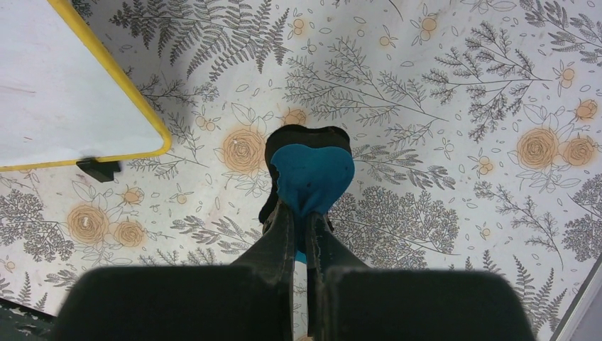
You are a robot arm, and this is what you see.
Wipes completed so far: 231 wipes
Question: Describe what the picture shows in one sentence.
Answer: A dark gripper is at a blue and black object above a white surface printed with plants and orange flowers, with part of a yellow-edged white board at the upper left.

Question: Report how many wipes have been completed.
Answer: 231 wipes

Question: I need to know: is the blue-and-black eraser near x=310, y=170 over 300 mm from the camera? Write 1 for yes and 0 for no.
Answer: 0

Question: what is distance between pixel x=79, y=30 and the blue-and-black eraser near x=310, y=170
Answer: 140 mm.

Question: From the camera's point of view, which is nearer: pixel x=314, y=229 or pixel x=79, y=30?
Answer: Pixel x=314, y=229.

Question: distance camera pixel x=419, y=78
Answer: 280 mm.

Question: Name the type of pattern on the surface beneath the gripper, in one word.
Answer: Floral

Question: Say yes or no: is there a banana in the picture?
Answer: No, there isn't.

